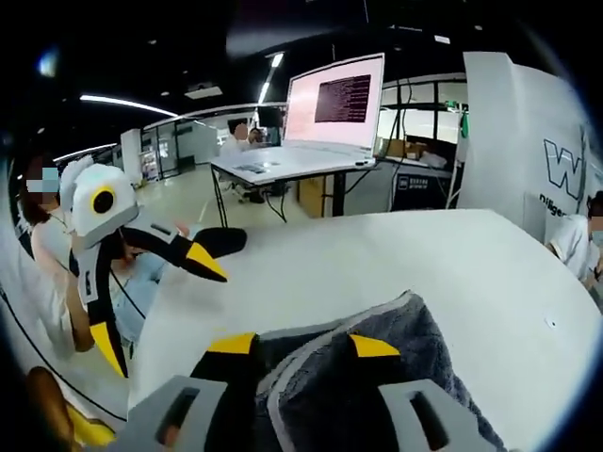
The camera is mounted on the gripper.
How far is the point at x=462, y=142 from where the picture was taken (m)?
About 1.371 meters.
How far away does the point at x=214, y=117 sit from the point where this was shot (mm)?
About 4660 millimeters.
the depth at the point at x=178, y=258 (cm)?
About 17.3 centimeters.
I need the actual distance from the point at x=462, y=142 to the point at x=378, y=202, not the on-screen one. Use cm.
About 120.1 centimeters.
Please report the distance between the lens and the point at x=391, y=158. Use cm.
About 175.8 centimeters.
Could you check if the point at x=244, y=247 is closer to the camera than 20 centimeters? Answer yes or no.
No.
